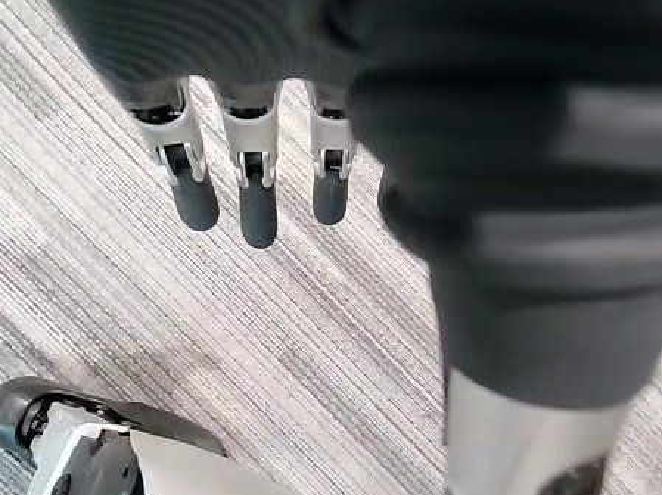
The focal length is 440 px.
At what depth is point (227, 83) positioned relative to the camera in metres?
0.08

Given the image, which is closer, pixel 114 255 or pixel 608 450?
pixel 608 450

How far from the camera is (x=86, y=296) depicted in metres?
0.41

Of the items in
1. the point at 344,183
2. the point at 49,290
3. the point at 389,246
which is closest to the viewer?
the point at 344,183

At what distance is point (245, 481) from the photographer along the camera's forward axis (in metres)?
0.12

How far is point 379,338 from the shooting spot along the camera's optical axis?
1.632 ft

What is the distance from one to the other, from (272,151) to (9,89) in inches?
16.89

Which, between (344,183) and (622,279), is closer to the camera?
(622,279)

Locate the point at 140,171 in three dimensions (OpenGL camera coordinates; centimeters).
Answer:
(-20.0, 7.9, -46.4)

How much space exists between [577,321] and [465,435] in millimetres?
27

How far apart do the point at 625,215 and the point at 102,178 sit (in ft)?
1.59

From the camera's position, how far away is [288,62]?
0.07 metres

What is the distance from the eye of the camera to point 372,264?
526 mm

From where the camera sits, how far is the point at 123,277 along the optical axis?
0.43 meters

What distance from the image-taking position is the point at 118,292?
42.1cm

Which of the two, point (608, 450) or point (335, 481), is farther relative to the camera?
point (335, 481)

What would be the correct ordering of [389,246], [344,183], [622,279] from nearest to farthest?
[622,279] → [344,183] → [389,246]

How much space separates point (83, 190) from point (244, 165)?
1.167 feet

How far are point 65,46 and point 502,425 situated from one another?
564 mm

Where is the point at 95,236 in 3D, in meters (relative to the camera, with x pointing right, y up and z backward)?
(-0.235, 0.011, -0.430)

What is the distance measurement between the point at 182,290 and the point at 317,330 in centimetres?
14.9

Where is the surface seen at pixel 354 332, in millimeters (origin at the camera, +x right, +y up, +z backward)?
(27, -95, -489)

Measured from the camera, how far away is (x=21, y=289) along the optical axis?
1.290 ft
